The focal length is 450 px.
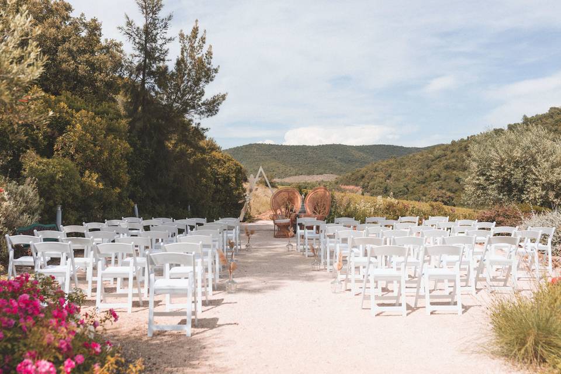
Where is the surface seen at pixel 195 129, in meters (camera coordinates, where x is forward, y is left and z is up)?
(17.81, 3.37, 2.28)

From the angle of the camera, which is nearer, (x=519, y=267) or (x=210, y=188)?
(x=519, y=267)

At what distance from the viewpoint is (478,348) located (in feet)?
14.6

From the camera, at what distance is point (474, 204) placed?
18.7m

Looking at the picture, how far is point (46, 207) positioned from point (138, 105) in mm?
6618

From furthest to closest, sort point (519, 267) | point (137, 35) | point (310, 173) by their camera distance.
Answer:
point (310, 173)
point (137, 35)
point (519, 267)

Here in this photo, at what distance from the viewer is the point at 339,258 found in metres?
6.97

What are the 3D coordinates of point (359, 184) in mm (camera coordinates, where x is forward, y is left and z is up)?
(34312, -6000, 201)

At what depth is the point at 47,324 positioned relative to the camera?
120 inches

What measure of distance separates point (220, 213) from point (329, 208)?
6.11m

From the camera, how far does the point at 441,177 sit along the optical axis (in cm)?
2756

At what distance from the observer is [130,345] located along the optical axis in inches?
182

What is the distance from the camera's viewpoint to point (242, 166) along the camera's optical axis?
23.4m

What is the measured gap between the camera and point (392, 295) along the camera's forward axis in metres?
6.78

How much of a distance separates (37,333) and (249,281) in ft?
17.3

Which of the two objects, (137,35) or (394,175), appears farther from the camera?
(394,175)

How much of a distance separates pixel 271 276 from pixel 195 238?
2.54 meters

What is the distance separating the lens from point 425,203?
716 inches

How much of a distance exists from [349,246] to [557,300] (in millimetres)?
3364

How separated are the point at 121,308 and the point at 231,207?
16494 mm

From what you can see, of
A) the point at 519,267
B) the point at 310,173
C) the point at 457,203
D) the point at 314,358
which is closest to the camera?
the point at 314,358

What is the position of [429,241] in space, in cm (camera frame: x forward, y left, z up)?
(1052, -349, -128)

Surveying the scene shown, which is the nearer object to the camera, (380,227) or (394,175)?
(380,227)
